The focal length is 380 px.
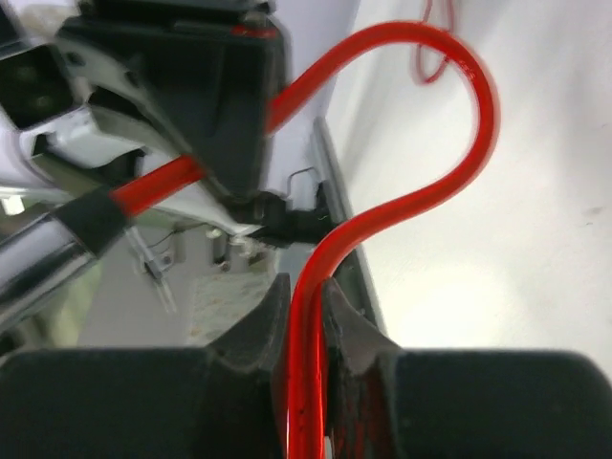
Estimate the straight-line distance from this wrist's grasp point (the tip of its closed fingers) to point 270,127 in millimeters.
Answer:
69

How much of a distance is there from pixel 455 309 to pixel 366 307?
0.580ft

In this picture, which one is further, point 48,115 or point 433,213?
point 433,213

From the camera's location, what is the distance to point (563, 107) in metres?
0.23

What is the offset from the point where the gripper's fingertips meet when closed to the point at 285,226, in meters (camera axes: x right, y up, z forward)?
(-0.039, 0.031, 0.476)

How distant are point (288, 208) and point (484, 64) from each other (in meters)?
0.39

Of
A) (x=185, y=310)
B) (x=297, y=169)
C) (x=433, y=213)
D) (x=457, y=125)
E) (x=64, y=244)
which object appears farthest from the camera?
(x=185, y=310)

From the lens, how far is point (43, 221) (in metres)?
0.16

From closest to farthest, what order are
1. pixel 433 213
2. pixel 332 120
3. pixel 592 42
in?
pixel 592 42
pixel 433 213
pixel 332 120

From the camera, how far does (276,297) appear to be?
110 millimetres

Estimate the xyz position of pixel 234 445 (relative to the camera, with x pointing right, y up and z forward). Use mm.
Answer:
(-10, -30, 52)

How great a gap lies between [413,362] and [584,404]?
0.01m

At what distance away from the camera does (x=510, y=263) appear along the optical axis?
265 mm

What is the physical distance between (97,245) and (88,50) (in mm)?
86

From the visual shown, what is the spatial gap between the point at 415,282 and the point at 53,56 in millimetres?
338

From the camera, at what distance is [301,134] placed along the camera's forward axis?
89.0cm

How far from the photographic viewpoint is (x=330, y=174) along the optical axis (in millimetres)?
678

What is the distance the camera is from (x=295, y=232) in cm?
63.9

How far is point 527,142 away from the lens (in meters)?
0.26

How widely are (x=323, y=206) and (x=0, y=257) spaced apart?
21.49 inches

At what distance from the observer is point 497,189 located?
28.3cm

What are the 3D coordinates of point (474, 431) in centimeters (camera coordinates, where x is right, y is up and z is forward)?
(1.3, -1.6, 3.0)

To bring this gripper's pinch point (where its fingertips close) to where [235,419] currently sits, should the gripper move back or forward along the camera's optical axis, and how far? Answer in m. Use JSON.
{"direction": "back", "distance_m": 0.097}

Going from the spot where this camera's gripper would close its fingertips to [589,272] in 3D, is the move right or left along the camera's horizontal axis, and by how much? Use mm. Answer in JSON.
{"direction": "right", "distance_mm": 159}

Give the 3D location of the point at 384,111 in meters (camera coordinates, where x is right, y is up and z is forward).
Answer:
(0.099, 0.160, 0.490)

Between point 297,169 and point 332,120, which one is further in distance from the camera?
point 297,169

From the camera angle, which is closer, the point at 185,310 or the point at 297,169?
the point at 297,169
